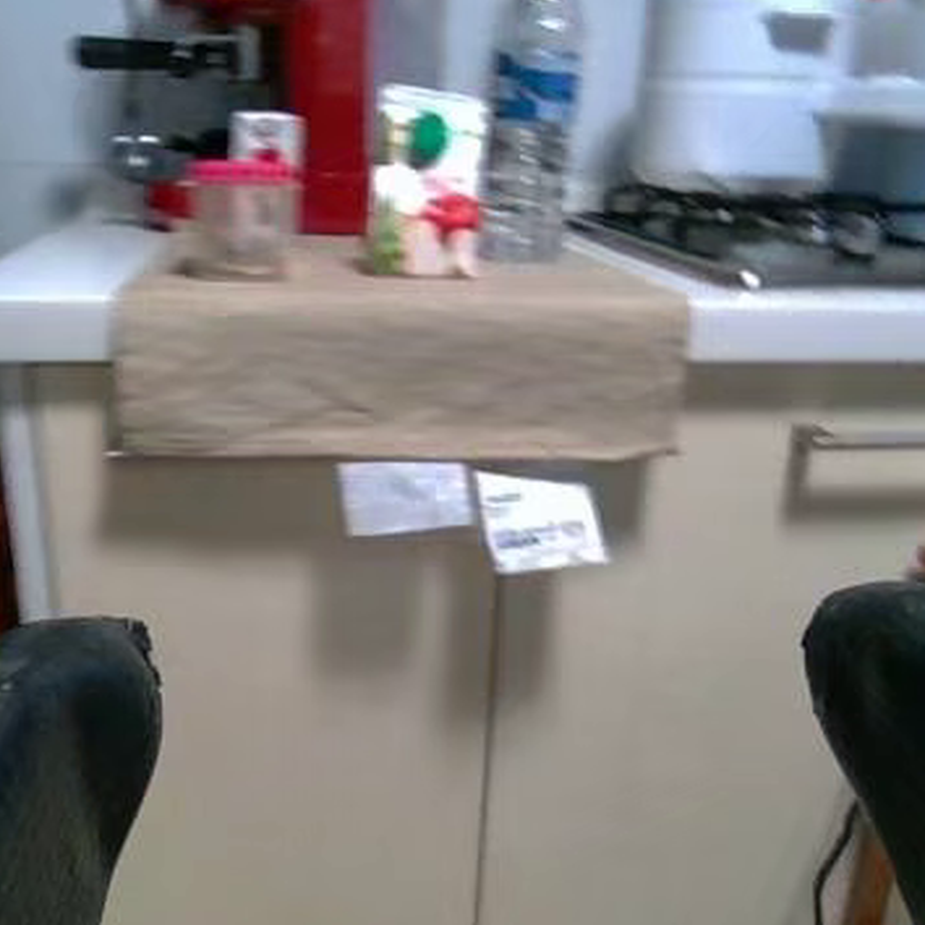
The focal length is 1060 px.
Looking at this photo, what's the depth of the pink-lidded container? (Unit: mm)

Roughly 603 mm.

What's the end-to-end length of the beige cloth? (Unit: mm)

Roughly 314 mm.

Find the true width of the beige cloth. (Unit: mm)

Roughly 100 mm.

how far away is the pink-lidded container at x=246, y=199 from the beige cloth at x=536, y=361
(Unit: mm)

Roughly 189 mm.

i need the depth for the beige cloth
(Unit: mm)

Roughly 594 mm.

